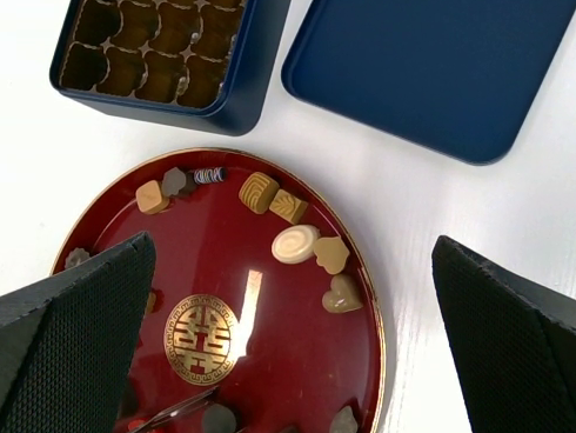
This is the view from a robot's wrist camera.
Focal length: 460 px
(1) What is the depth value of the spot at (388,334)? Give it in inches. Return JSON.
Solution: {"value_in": 12.7}
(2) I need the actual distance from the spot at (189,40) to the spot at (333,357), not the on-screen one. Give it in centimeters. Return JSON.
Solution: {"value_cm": 28.4}
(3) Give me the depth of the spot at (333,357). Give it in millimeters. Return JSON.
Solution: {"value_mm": 330}
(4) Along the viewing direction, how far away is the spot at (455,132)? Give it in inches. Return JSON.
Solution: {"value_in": 12.6}
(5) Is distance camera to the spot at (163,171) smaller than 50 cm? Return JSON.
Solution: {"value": true}
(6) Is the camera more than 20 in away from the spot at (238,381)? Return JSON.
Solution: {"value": false}
